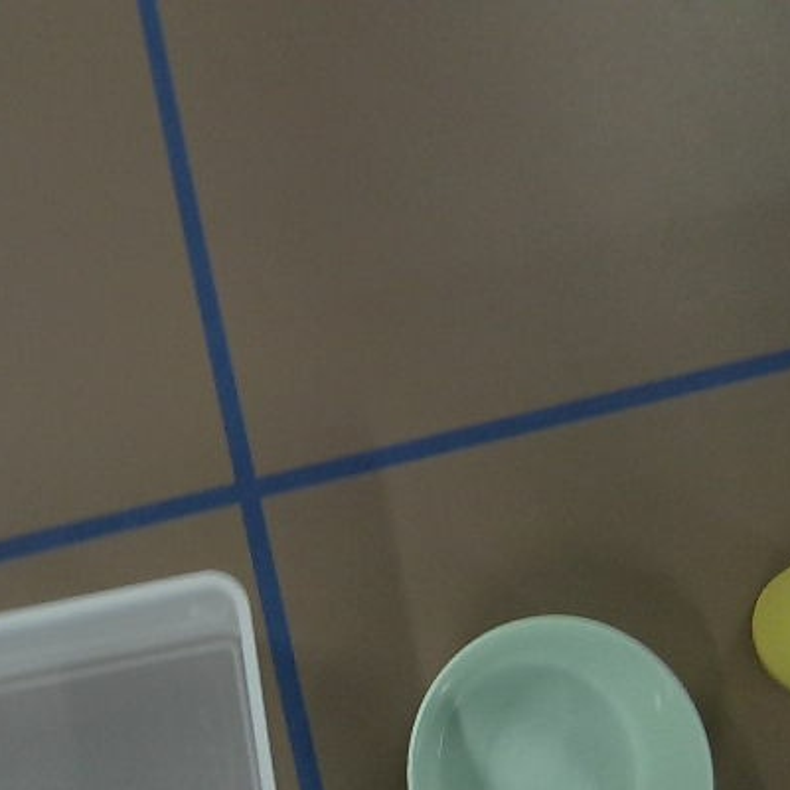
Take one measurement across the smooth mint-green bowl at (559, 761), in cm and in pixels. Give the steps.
Actual size ≈ 12.1 cm
Edge pixels: (409, 781), (711, 781)
Size in pixels = 711 − 409 = 302 px
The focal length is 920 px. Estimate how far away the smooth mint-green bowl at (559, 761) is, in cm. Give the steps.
Depth = focal length × actual size ÷ size in pixels = 920 × 12.1 ÷ 302 = 36.9 cm
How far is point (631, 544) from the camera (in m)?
0.448
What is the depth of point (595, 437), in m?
0.462
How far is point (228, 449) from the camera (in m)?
0.460
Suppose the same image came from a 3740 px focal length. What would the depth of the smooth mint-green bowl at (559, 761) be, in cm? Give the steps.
Depth = focal length × actual size ÷ size in pixels = 3740 × 12.1 ÷ 302 = 149.8 cm
